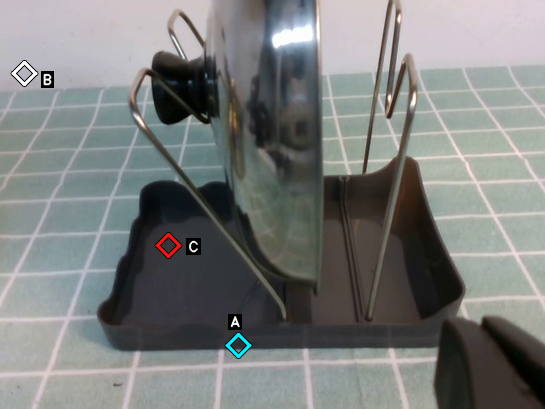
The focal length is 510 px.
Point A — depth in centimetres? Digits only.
30.7
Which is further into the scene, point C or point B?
point B
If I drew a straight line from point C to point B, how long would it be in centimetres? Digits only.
34.2
